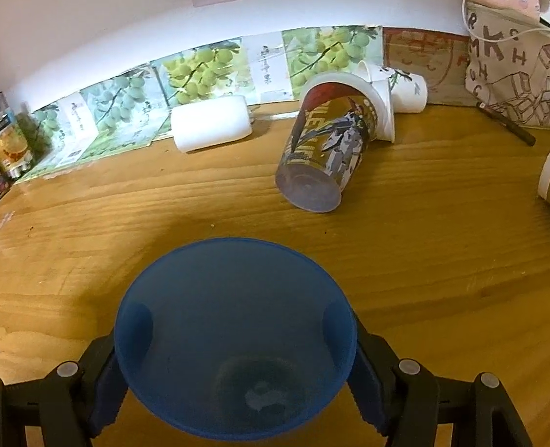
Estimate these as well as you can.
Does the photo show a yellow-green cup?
nope

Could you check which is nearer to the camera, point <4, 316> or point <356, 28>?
point <4, 316>

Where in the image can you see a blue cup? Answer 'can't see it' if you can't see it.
<235, 337>

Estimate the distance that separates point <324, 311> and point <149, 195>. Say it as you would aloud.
twenty-six centimetres

